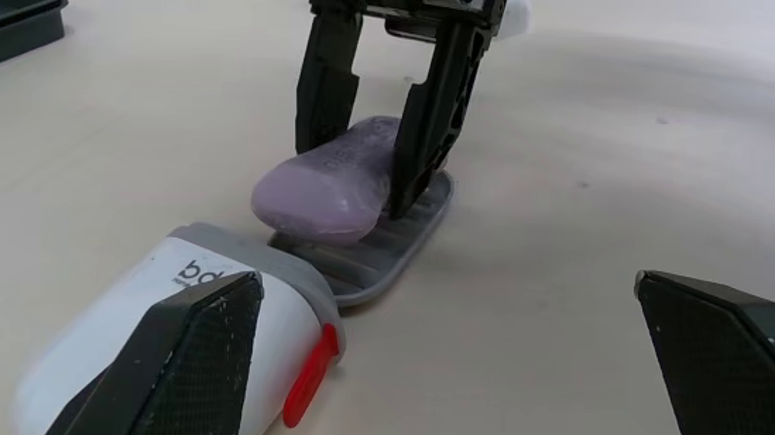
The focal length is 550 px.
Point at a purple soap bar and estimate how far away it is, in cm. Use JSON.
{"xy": [325, 195], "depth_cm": 19.0}
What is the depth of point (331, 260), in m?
0.23
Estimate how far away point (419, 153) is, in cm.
19.9
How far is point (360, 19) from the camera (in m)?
0.22
